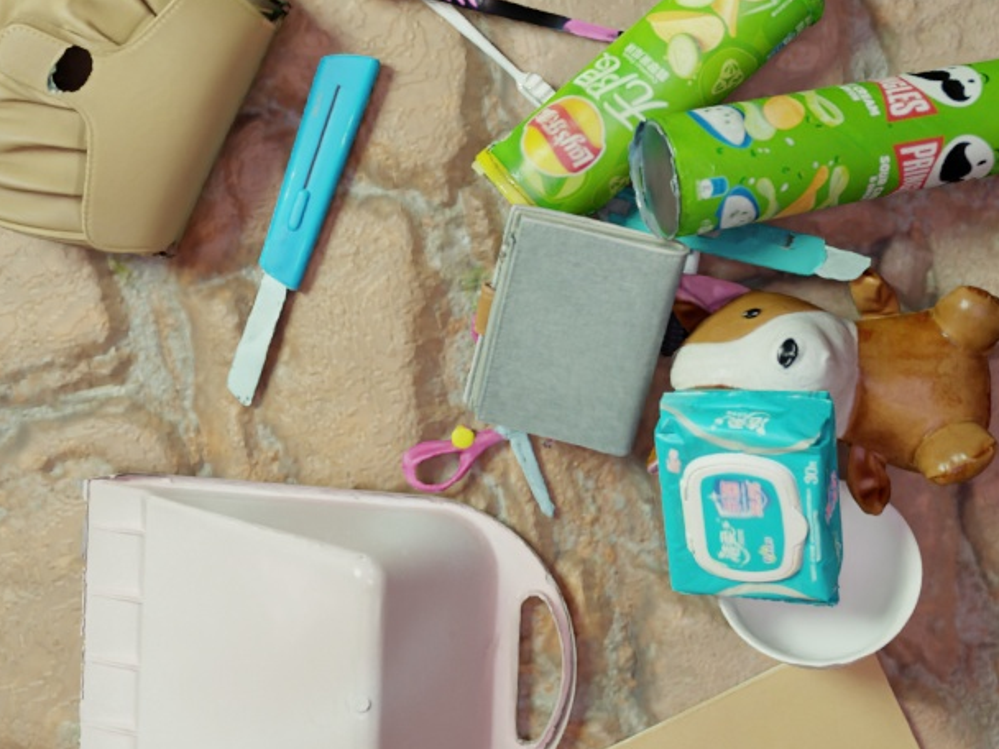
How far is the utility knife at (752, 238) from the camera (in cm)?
86.9
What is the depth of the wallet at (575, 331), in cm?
84.9
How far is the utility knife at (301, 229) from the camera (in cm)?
88.6
